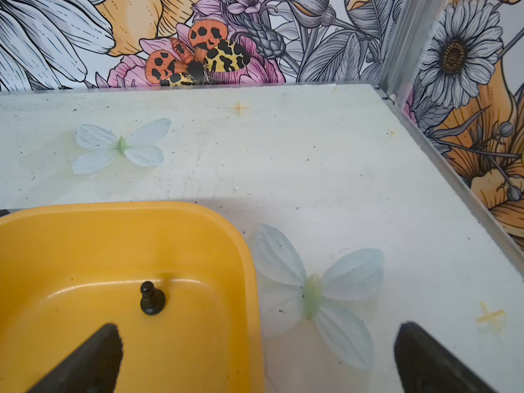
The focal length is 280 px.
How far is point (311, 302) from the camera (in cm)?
19.8
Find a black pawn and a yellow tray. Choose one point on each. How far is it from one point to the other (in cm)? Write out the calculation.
Black pawn: at (153, 298), depth ≈ 18.3 cm
Yellow tray: at (13, 295), depth ≈ 17.4 cm
Offset in the image plane ≈ 8.4 cm
Depth offset = 18.3 − 17.4 = 0.9 cm
Total distance = √(offset in the image plane² + depth offset²) = √(8.4² + 0.9²) = 8.4 cm
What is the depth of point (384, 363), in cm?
17.4
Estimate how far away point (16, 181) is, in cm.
26.7
